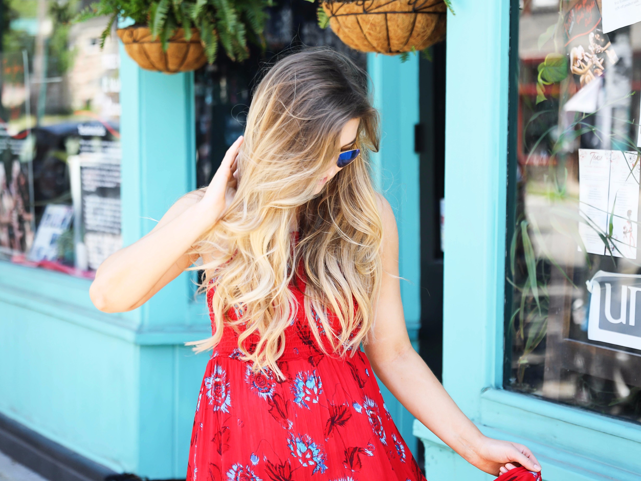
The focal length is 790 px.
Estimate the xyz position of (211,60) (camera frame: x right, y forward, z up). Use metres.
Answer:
(-0.42, 3.04, 0.70)

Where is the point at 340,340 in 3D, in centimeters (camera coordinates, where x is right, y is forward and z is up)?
(5, 178, -22)

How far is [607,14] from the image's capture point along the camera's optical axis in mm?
2205

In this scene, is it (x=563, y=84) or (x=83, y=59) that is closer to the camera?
(x=563, y=84)

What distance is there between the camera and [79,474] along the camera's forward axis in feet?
12.6

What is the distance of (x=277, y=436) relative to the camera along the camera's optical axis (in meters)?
1.65

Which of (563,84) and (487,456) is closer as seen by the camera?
(487,456)

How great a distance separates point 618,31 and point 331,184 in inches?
37.0

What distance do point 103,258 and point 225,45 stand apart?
4.75 ft

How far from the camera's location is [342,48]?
11.4 feet

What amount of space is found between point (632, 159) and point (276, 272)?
41.6 inches

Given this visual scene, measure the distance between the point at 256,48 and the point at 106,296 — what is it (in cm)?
218

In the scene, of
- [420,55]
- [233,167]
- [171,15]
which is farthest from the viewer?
[420,55]

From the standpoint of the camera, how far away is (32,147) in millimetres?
4527

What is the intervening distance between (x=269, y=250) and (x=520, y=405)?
108 centimetres

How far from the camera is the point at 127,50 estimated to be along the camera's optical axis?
318 centimetres

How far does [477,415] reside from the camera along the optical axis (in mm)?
2536

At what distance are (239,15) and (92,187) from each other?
139 cm

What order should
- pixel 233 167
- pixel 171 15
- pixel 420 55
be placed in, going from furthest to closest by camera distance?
1. pixel 420 55
2. pixel 171 15
3. pixel 233 167

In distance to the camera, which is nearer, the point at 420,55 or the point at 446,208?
the point at 446,208

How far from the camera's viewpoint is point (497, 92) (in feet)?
7.94

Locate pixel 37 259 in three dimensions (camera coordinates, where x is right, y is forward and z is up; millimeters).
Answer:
(-1638, 4515, -112)

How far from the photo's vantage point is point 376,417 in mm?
1771
